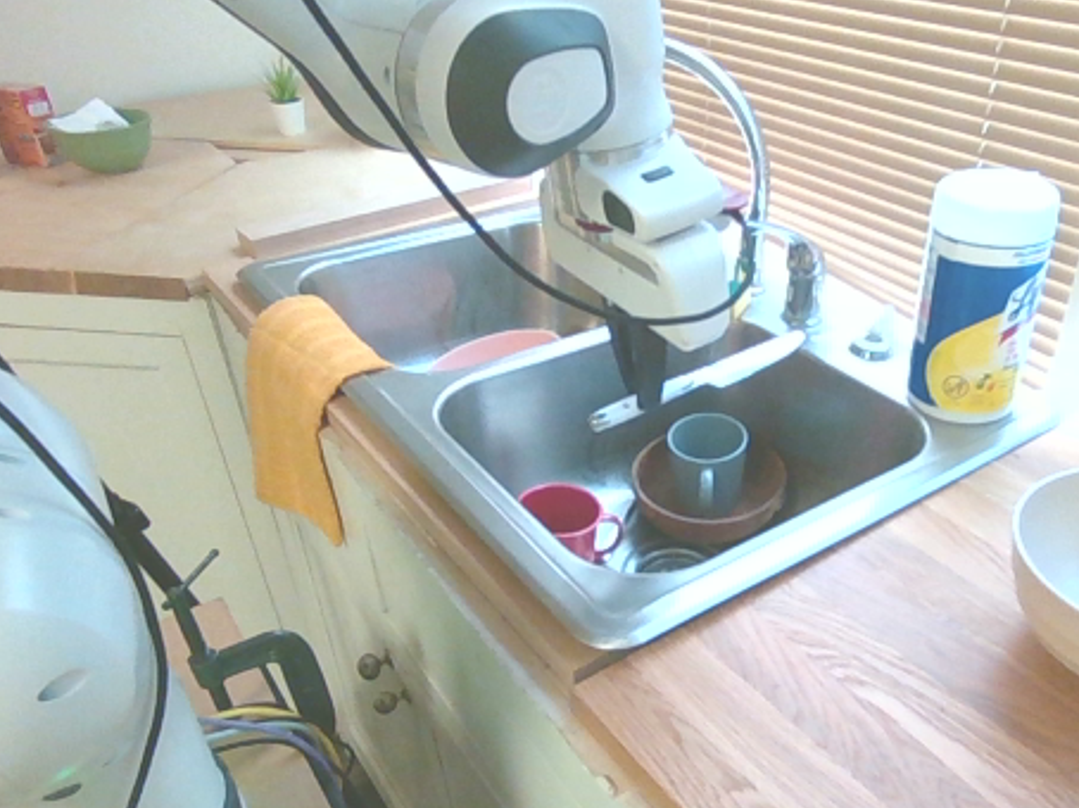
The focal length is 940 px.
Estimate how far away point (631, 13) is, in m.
0.54
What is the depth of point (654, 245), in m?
0.59
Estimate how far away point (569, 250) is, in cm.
72.1
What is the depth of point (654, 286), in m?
0.62
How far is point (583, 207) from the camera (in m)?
0.61
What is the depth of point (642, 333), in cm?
69.4
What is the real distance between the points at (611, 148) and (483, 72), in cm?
11.8
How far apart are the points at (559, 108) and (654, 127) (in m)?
0.10
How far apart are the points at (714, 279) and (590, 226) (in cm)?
9.9
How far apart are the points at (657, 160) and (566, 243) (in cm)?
14.3
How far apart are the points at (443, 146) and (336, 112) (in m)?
0.09
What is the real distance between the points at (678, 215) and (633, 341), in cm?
14.9
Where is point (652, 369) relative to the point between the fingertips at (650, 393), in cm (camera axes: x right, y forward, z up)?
0.2, -3.2, 1.5
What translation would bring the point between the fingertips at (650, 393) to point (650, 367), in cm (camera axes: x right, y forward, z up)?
0.1, -3.5, 1.6
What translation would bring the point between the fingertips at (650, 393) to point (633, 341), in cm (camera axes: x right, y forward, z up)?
-1.2, -4.6, 3.4
